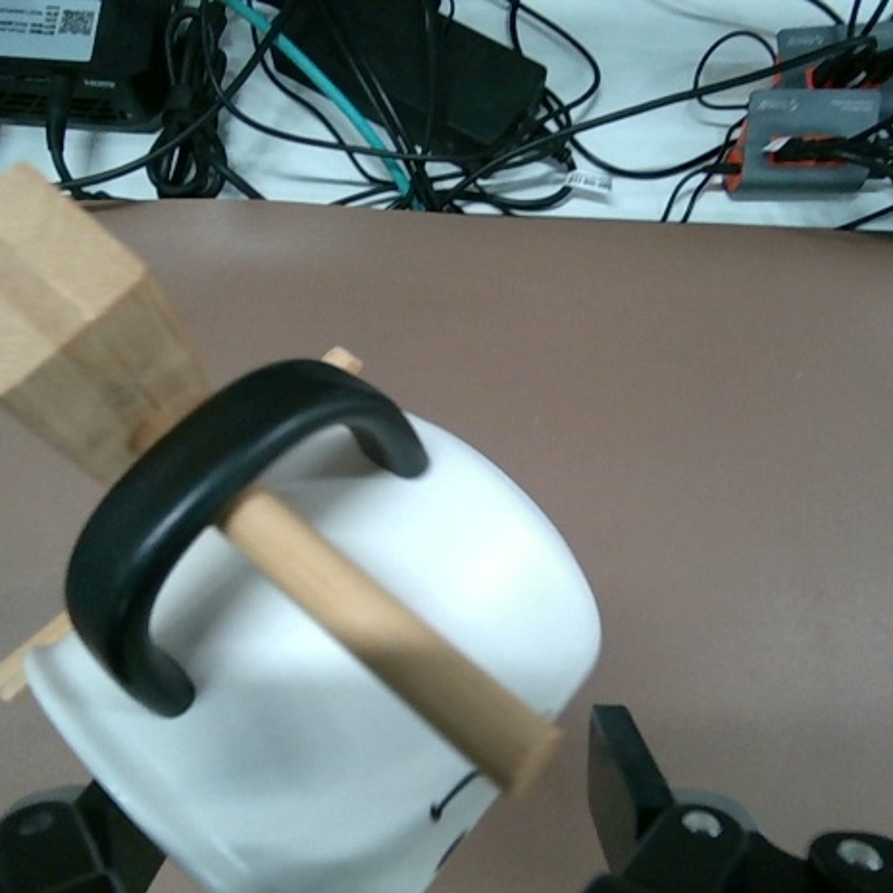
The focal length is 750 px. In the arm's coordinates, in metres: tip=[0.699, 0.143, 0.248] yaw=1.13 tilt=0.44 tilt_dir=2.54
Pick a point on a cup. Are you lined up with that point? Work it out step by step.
Cup: at (280, 703)
Where the gripper would land: (392, 752)
Error right in the picture ≈ -0.018 m
Error up in the picture ≈ 0.008 m
Picture right, in the arm's axes = (cos(yaw), sin(yaw)) = (cos(1.13), sin(1.13)) = (0.427, 0.904)
Picture up, in the arm's axes = (-sin(yaw), cos(yaw)) = (-0.904, 0.427)
Move = error right × picture right + error up × picture up = -0.018 × (0.427, 0.904) + 0.008 × (-0.904, 0.427) = (-0.015, -0.013) m
Goal = tip + move = (0.699, 0.143) + (-0.015, -0.013) = (0.684, 0.130) m
Distance to move = √((-0.015)² + (-0.013)²) = 0.01985 m
Lined up (within 0.02 m)? 0.01985 < 0.02, so yes
